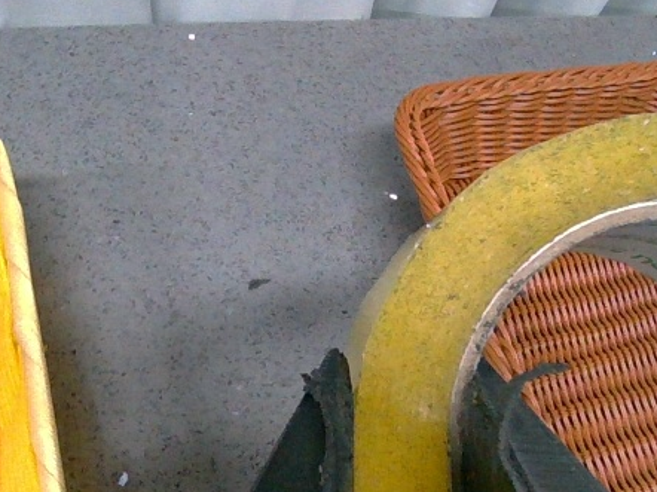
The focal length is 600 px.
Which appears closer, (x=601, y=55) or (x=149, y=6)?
(x=149, y=6)

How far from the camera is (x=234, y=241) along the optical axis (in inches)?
13.60

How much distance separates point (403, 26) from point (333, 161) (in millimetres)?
157

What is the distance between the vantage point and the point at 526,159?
0.309 ft

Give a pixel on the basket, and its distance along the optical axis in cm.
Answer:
(537, 115), 37.5 cm

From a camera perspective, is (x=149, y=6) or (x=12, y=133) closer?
(x=12, y=133)

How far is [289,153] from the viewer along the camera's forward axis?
38.6 cm

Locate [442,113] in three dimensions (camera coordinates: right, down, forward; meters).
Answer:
(0.066, -0.077, 0.347)

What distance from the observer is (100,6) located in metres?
0.403

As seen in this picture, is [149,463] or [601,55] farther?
[601,55]

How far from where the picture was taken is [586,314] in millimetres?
328

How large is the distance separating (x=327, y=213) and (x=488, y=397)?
0.940 ft

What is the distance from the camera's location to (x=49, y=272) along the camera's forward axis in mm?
315

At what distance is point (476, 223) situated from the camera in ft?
0.301

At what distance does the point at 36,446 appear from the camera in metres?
0.210

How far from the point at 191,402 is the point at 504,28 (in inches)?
15.44

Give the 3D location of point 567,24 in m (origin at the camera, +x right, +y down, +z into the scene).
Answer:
(0.208, -0.193, 0.514)

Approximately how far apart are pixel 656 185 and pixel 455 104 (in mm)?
266
